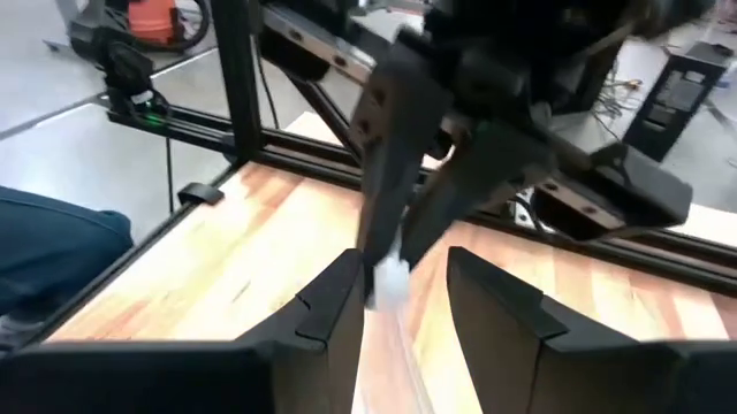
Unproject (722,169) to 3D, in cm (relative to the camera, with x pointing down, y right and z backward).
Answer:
(-19.7, 195.9, -203.4)

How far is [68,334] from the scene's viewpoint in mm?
346

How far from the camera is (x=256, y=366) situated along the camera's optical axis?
0.03m

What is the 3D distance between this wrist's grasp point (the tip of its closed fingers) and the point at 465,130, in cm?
6.6

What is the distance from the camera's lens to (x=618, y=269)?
452 mm

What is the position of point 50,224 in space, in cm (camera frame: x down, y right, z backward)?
(2.8, -45.4, -53.1)

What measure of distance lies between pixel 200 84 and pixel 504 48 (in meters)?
2.63

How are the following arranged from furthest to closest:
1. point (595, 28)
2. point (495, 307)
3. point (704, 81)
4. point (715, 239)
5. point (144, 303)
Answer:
point (704, 81), point (715, 239), point (144, 303), point (595, 28), point (495, 307)

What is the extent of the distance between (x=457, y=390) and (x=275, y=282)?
212 millimetres

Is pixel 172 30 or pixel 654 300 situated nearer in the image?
pixel 654 300

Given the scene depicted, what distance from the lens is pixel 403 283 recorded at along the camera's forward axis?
4.91 inches

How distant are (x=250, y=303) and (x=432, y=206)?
310 millimetres

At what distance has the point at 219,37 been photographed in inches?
18.20

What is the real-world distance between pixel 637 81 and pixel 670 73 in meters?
1.24

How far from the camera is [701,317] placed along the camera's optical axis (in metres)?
0.40

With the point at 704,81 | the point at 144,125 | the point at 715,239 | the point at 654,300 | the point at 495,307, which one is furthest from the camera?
the point at 704,81

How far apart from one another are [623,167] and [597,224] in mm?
39

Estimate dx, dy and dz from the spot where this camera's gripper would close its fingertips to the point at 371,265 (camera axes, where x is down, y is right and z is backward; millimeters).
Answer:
(1, -9, -15)

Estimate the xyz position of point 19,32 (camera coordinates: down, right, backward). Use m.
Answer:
(-1.340, -2.690, -2.878)

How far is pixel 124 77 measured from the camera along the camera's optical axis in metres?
0.56

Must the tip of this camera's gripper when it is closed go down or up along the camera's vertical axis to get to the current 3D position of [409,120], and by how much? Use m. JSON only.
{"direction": "up", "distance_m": 0.048}

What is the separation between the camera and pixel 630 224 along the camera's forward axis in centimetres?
15.1

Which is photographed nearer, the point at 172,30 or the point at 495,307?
the point at 495,307

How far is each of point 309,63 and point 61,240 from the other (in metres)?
0.56

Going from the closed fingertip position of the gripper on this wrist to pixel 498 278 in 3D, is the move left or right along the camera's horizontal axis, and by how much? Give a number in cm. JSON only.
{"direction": "right", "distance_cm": 1.8}

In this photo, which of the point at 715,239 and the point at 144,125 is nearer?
the point at 715,239

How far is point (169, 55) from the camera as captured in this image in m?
2.73
